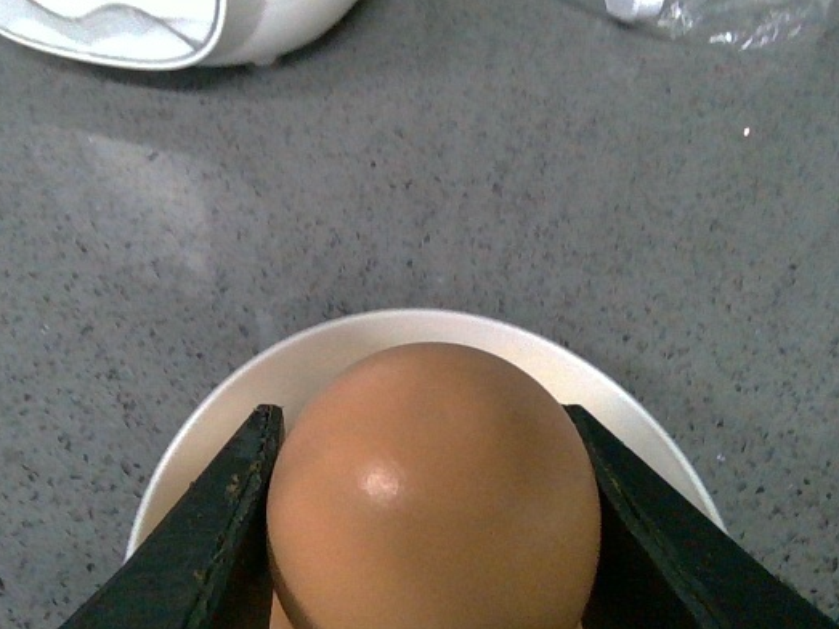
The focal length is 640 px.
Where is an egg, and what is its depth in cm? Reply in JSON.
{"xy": [435, 512], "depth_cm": 7.0}
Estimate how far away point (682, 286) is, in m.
0.266
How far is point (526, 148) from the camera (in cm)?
32.0
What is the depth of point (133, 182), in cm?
30.7
